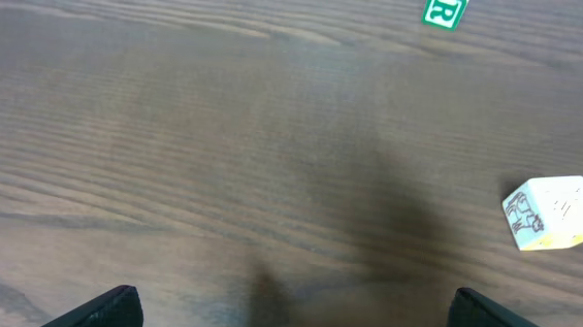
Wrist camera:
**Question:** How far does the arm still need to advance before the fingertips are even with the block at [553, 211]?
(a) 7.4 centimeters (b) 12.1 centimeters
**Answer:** a

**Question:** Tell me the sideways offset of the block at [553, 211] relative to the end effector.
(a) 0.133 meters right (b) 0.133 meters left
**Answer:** a

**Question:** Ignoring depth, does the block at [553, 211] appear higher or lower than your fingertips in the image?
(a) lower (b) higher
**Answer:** b

